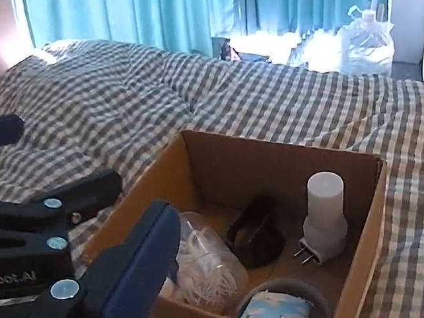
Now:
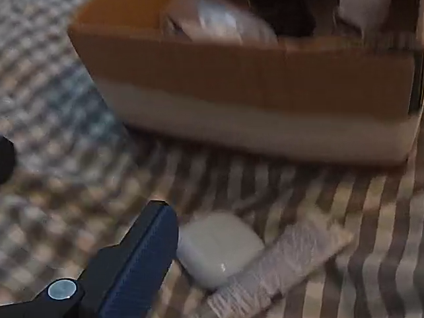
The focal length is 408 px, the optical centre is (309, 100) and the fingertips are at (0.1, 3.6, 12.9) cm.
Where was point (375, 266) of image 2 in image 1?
out of view
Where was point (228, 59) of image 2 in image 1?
[198, 317]
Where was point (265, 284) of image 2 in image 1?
out of view
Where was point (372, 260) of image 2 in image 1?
out of view
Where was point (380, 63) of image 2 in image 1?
out of view
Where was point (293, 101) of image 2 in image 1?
out of view
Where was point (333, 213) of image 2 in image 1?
out of view
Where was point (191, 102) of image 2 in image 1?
out of view
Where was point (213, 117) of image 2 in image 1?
out of view
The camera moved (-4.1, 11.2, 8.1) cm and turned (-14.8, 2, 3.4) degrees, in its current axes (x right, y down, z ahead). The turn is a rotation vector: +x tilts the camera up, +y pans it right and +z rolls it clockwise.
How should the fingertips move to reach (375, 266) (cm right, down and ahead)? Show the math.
Match in image 1: out of view, so can't triangulate
Estimated depth ≈ 19.6 cm
Right of the camera ≈ 3.4 cm
Down from the camera ≈ 8.6 cm
Offset = (right, down, depth) − fingertips = (3.4, 8.6, 19.6) − (0.1, 3.6, 12.9) = (3.3, 5.0, 6.7) cm
Between the fingers? no
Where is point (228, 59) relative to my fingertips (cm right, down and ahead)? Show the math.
Match in image 1: (198, 317)
Lens distortion: too large to triangulate
Estimated depth ≈ 19.9 cm
Right of the camera = (x − centre x) × depth ÷ focal length = (228 − 309) × 19.9 ÷ 408 = -4.0 cm
Down from the camera = (y − centre y) × depth ÷ focal length = (59 − 100) × 19.9 ÷ 408 = -2.0 cm
Offset = (right, down, depth) − fingertips = (-4.0, -2.0, 19.9) − (0.1, 3.6, 12.9) = (-4.1, -5.6, 7.0) cm
Between the fingers? no
